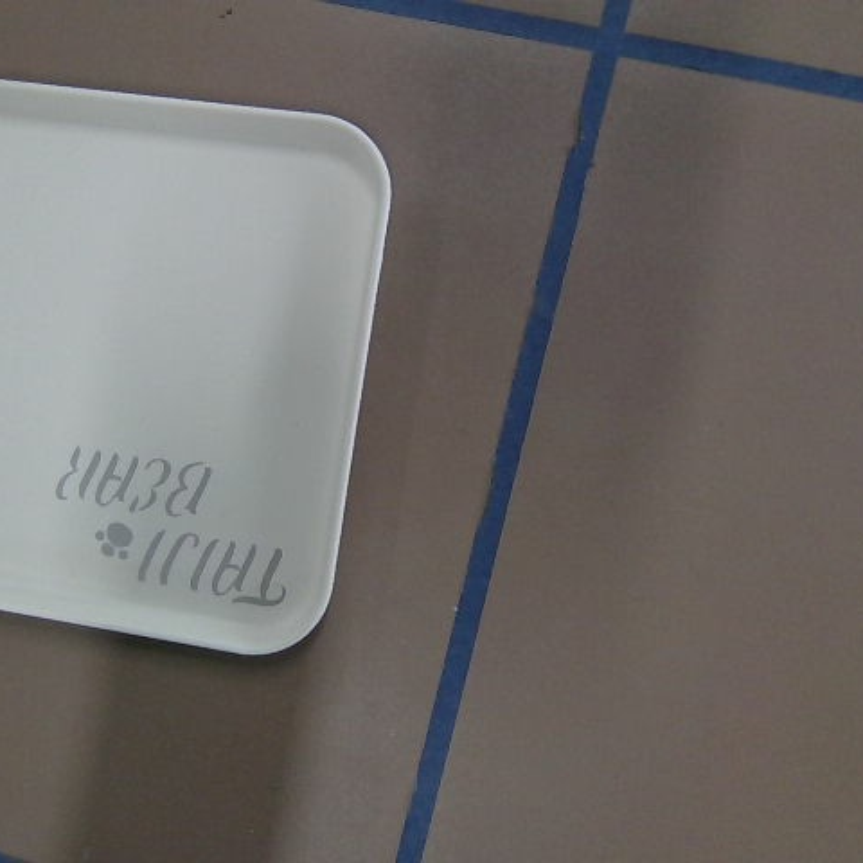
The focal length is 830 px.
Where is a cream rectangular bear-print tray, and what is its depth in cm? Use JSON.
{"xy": [53, 324], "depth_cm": 36.1}
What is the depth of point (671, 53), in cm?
33.8
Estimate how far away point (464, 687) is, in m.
0.341
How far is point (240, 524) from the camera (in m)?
0.351
